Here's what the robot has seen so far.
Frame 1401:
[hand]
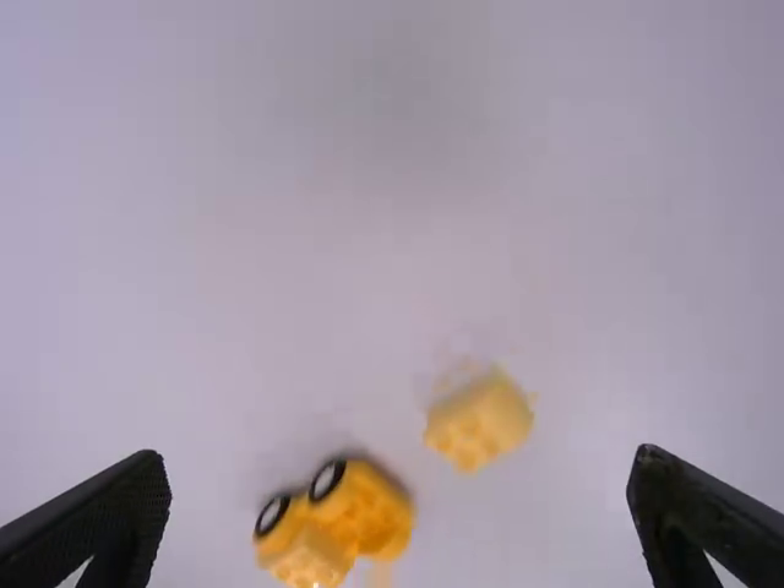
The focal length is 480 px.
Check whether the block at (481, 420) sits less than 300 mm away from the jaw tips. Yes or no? Yes
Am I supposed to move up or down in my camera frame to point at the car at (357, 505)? Down
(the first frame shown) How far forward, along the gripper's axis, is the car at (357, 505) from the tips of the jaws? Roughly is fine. Around 118 mm
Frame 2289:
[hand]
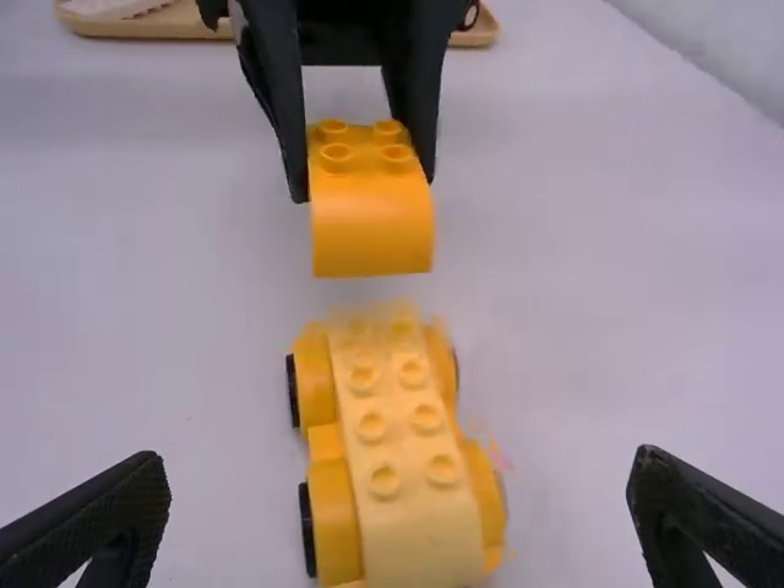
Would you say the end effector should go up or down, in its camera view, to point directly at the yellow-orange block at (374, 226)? Up
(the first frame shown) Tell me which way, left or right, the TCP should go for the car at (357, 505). Left
